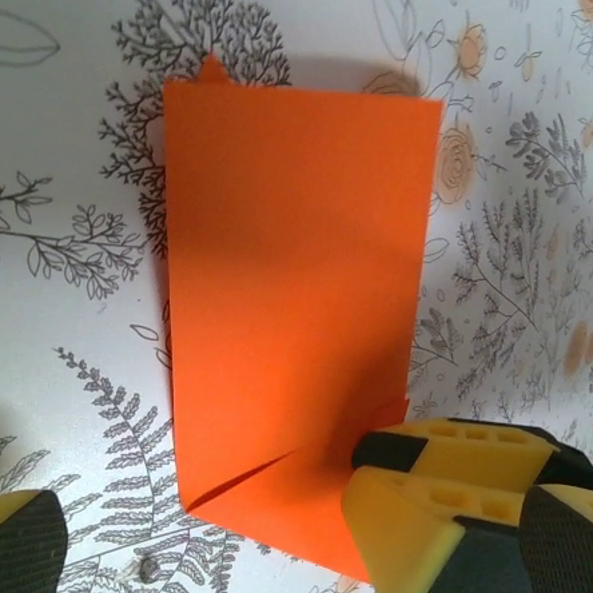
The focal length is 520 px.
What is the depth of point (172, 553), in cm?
13.6
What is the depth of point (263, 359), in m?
0.14
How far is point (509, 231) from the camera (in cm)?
23.5
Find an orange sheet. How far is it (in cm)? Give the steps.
Location: (298, 190)
Edges: (250, 536), (303, 92)
Size in pixels = √((303 − 250)² + (536 − 92)²) = 447 px
True size ≈ 12.4 cm
Depth = focal length × true size ÷ size in pixels = 520 × 12.4 ÷ 447 = 14.4 cm
